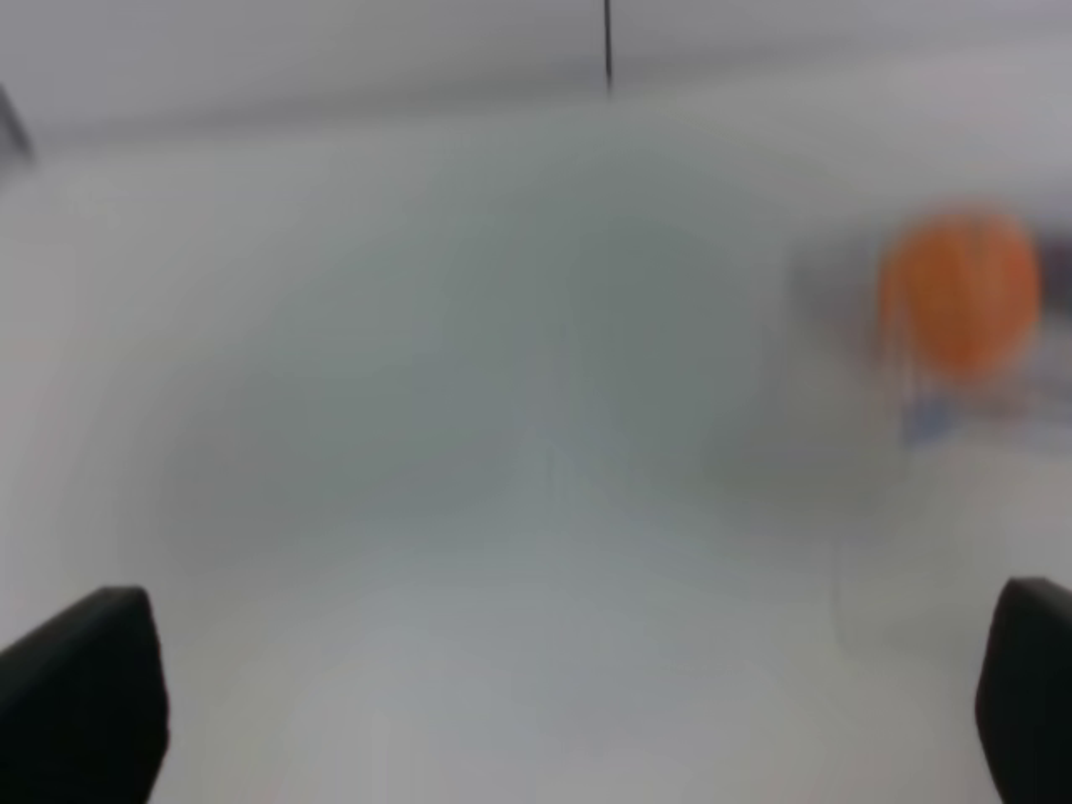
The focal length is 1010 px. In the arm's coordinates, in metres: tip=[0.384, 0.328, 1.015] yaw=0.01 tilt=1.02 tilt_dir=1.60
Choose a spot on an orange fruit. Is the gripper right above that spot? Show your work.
Orange fruit: pixel (958, 288)
Spot straight below the gripper: below the image
Offset right in the image ≈ 0.175 m
Offset up in the image ≈ 0.256 m
Image right, in the arm's axes = (cos(yaw), sin(yaw)) = (cos(0.01), sin(0.01)) = (1.000, 0.010)
Image up, in the arm's axes = (-sin(yaw), cos(yaw)) = (-0.010, 1.000)
Move = offset right × image right + offset up × image up = 0.175 × (1.000, 0.010) + 0.256 × (-0.010, 1.000) = (0.172, 0.258) m
Goal = tip + move = (0.384, 0.328) + (0.172, 0.258) = (0.556, 0.586) m
Distance to move = √(0.172² + 0.258²) = 0.310 m
Lined up (within 0.02 m)? 0.310 ≥ 0.02, so no
